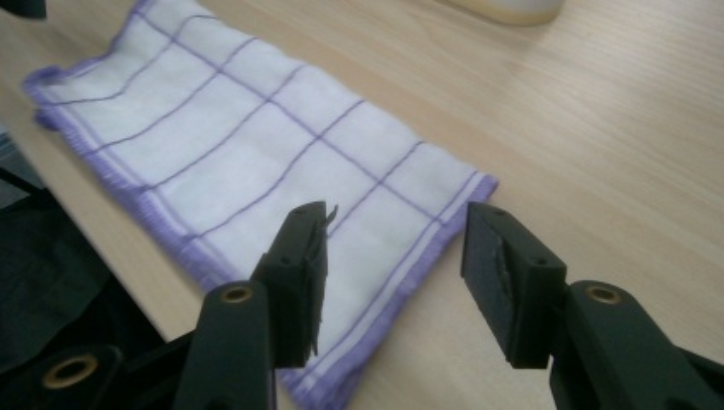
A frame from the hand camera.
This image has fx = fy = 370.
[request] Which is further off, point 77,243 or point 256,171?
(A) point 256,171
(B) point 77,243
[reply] B
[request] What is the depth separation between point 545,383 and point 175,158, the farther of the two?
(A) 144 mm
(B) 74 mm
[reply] B
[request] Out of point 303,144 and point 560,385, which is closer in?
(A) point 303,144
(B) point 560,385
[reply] B
